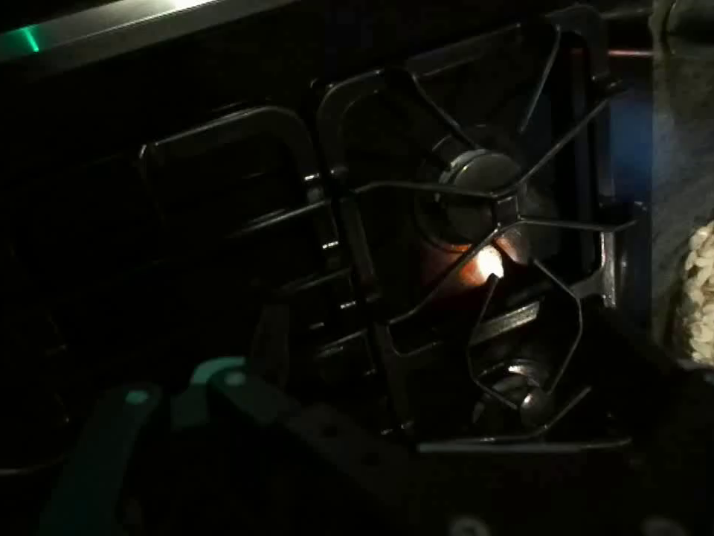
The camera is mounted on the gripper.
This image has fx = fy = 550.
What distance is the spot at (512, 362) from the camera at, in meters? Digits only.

0.506

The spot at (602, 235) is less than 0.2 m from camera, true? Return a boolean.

False

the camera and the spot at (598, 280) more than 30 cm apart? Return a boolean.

True

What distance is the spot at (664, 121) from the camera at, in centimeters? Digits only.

49.6

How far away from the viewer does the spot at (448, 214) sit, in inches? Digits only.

16.5

